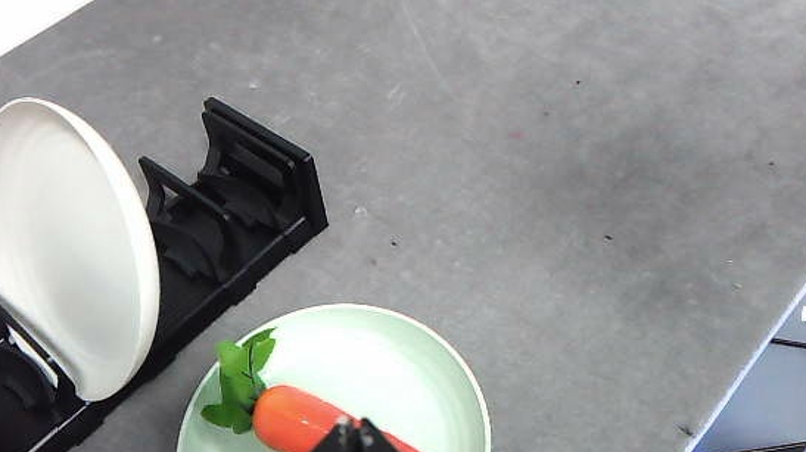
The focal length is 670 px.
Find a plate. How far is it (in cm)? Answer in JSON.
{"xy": [64, 227], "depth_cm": 47.4}
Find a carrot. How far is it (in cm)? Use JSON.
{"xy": [289, 418], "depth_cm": 42.6}
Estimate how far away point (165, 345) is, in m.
0.488
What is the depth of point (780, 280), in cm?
47.5
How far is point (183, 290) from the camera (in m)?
0.513
